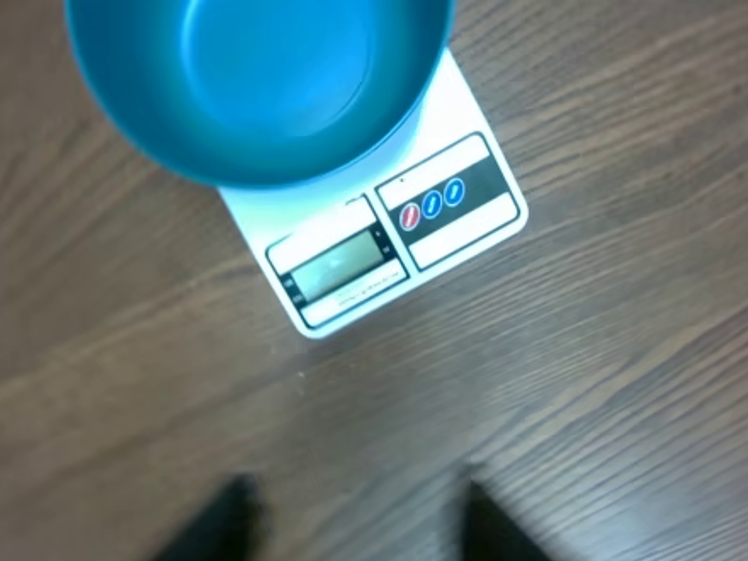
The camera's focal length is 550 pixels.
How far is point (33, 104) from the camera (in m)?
0.34
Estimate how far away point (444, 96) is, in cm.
31.0
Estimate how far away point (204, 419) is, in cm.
35.4
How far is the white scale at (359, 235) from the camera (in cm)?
31.5
